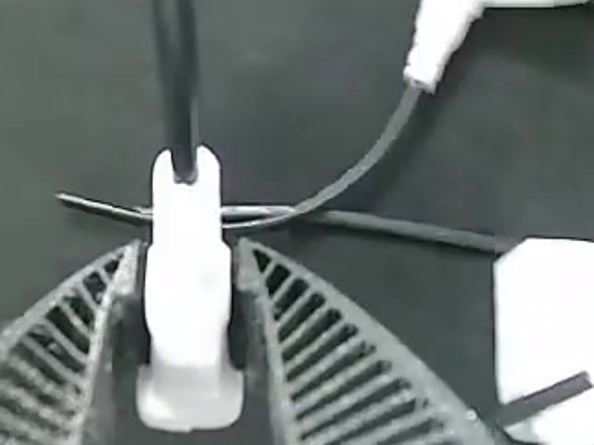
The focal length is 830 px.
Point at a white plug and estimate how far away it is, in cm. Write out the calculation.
Location: (188, 388)
Opposite edges: (144, 289), (230, 289)
Apparent size = 230 - 144 = 86 px
Actual size ≈ 1.3 cm
Depth = focal length · actual size / apparent size = 830 · 1.3 / 86 = 12.5 cm
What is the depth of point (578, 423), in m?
0.198
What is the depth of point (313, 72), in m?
0.269
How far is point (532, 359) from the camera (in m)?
0.201
